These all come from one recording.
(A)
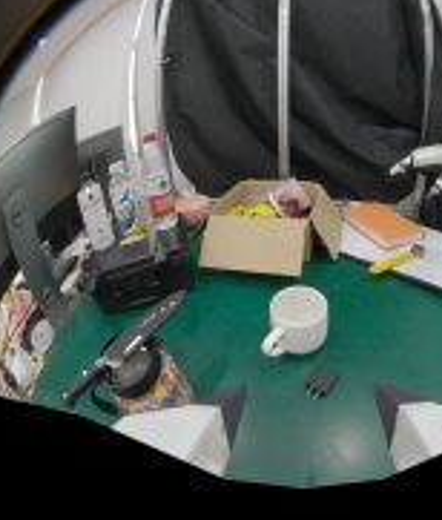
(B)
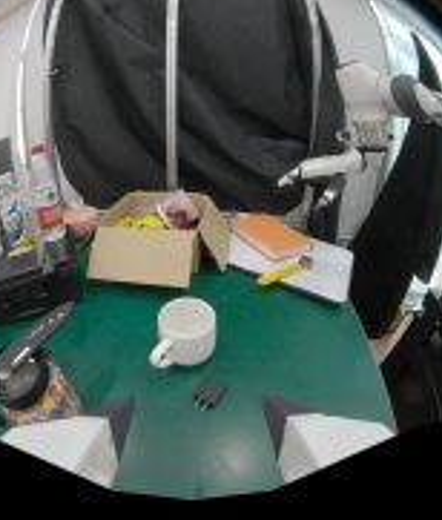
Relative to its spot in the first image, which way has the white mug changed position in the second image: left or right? left
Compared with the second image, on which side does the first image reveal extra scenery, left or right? left
